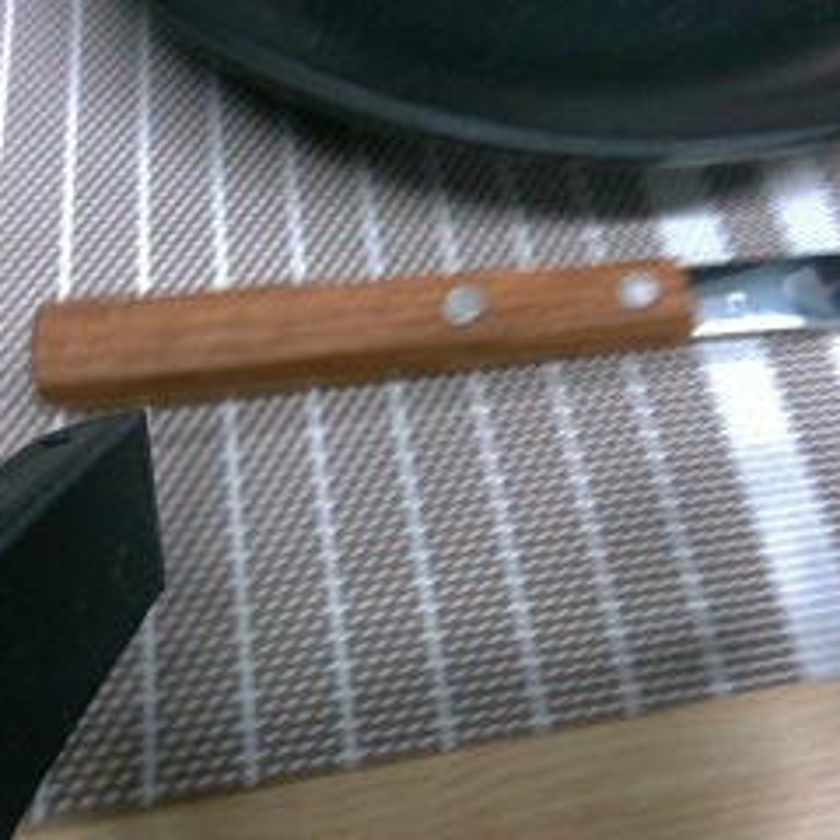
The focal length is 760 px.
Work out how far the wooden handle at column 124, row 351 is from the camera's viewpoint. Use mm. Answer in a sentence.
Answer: The wooden handle at column 124, row 351 is at a depth of 106 mm.
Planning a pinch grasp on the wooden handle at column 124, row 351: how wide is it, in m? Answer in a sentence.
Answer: Edge to edge, the wooden handle at column 124, row 351 spans 0.015 m.
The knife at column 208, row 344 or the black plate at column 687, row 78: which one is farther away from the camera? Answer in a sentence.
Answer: Given the knife at column 208, row 344 and the black plate at column 687, row 78, the farther one from the lens is the black plate.
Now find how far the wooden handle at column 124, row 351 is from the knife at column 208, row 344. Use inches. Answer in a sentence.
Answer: Measured in 3D, the distance from the knife at column 208, row 344 to the wooden handle at column 124, row 351 is 0.5 in.
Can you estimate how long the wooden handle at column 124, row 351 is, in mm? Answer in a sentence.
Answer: The overall length of the wooden handle at column 124, row 351 works out to 97 mm.
